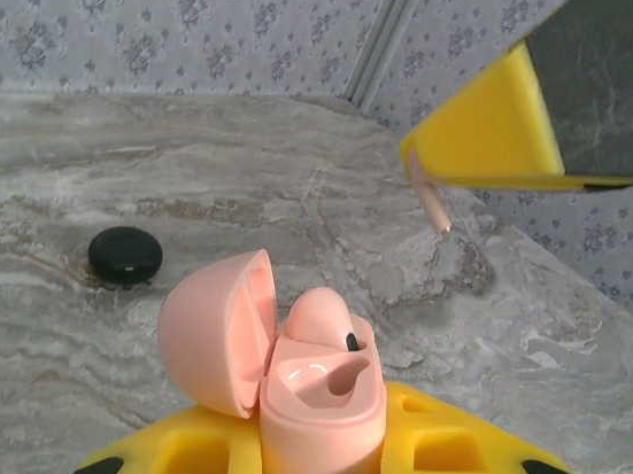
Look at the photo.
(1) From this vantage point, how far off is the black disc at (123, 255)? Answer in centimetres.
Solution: 30.8 centimetres.
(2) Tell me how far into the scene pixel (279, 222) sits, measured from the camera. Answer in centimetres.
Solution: 44.1 centimetres.
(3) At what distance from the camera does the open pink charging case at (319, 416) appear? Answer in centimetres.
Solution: 6.4 centimetres.
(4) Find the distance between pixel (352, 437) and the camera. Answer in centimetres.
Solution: 6.3 centimetres.
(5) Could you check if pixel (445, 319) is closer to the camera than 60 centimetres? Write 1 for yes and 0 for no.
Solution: 1
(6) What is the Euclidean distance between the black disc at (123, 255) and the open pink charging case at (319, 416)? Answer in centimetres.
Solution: 27.8 centimetres.
